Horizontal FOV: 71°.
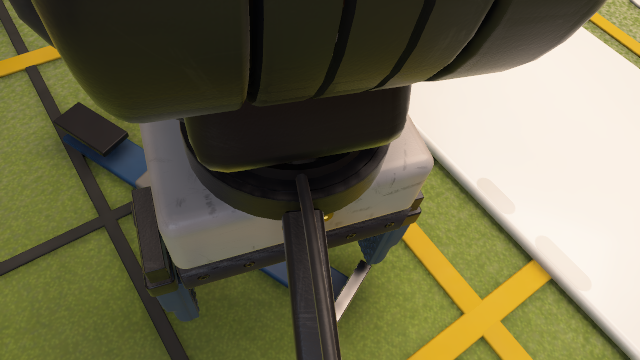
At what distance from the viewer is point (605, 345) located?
0.277 meters

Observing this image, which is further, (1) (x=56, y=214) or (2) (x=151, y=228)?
(1) (x=56, y=214)

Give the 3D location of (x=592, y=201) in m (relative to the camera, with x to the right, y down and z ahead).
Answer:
(0.194, 0.015, 0.322)

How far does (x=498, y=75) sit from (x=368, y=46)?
13.75 inches

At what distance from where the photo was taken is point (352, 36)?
6.8cm

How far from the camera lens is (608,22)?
45.1cm

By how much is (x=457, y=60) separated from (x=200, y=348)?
0.223 metres

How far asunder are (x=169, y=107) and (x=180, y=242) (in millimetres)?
76

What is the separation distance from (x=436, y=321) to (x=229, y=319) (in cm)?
12.4

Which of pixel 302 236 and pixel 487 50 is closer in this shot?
pixel 487 50

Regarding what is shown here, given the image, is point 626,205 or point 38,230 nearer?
point 38,230

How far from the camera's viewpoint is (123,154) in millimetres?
307

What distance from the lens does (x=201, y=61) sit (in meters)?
0.064

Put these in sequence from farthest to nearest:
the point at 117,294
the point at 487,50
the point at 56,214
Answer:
the point at 56,214, the point at 117,294, the point at 487,50

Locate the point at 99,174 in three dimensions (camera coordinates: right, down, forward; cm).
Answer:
(-14.8, -0.4, 30.4)

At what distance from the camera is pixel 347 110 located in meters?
0.123

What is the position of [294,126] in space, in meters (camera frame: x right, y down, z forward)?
(-0.007, -0.014, 0.121)

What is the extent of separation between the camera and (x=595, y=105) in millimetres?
375

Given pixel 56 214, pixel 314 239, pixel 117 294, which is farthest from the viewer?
pixel 56 214

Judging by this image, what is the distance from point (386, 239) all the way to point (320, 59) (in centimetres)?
17.0

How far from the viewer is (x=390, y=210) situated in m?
0.178

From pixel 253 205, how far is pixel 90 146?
20.7 cm

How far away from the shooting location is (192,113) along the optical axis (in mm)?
82
